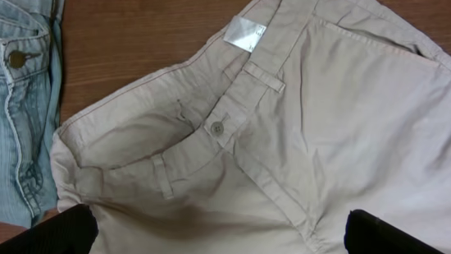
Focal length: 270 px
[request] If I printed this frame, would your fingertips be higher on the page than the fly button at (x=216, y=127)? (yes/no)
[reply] No
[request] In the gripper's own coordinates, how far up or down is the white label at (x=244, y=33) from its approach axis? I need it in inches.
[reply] Up 1.1 in
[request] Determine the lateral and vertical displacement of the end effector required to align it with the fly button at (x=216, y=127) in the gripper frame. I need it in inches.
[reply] Left 0.2 in / down 3.1 in
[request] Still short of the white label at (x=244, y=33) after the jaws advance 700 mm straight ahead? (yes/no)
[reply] No
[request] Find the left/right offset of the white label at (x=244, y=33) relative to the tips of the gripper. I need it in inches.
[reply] Right 1.2 in
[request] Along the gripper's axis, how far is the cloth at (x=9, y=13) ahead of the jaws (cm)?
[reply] Approximately 25.1 cm
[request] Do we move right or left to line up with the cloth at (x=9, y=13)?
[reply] Left
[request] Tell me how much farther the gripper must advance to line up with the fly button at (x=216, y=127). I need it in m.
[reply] Approximately 0.230 m
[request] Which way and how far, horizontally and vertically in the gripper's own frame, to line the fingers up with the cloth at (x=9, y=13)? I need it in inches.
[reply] Left 9.4 in / up 2.1 in
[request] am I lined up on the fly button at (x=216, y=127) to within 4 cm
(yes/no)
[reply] No
